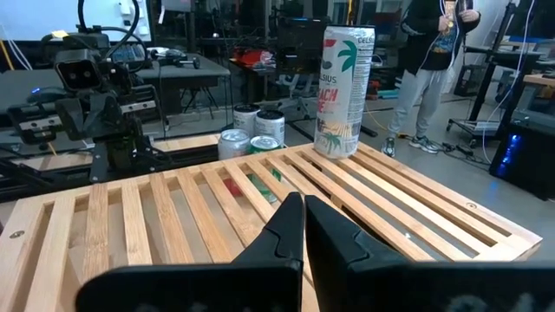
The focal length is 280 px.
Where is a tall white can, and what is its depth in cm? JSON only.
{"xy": [349, 40], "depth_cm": 29.7}
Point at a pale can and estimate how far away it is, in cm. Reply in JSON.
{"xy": [245, 112], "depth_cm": 57.1}
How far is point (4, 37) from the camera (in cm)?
218.8
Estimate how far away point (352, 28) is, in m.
0.298
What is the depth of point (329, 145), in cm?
35.3
